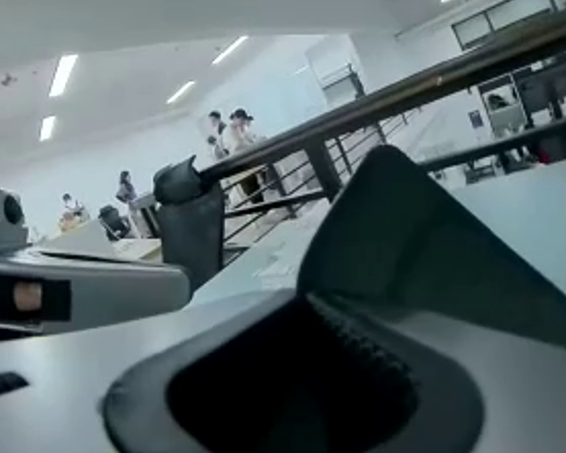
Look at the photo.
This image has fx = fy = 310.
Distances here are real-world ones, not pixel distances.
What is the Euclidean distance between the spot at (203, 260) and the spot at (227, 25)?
Straight line: 284.4 cm.
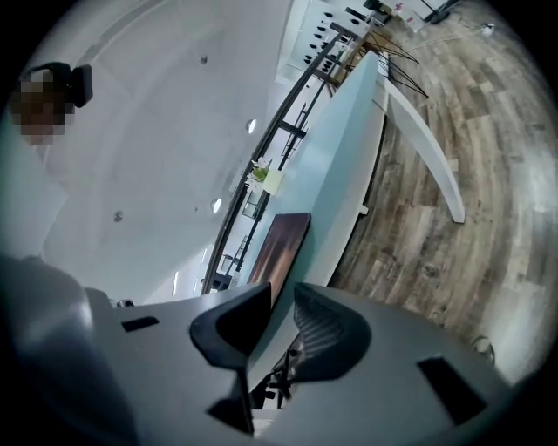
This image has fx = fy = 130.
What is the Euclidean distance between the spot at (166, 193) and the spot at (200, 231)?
Straight line: 254.8 cm.
